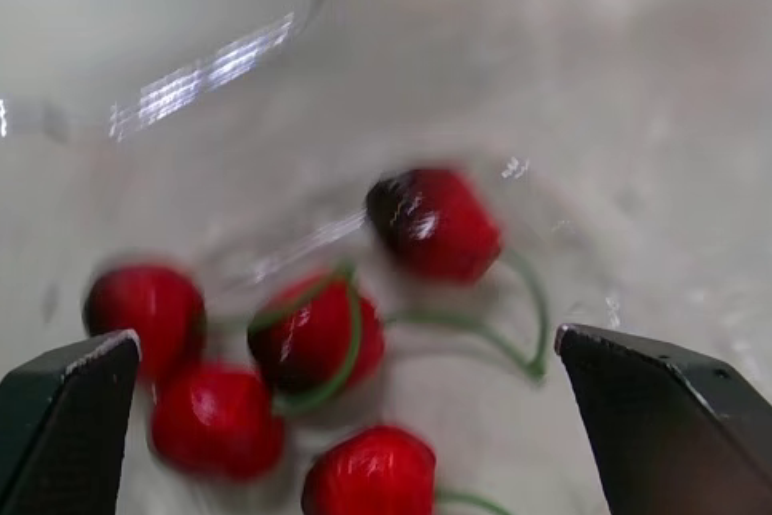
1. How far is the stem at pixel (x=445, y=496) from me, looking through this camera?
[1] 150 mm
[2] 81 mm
1
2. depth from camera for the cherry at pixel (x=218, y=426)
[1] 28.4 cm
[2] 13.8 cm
2
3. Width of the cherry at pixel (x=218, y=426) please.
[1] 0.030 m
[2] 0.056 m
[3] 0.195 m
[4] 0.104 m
1
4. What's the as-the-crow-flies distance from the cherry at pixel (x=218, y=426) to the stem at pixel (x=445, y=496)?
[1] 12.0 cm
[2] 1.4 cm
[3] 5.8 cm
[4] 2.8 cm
3
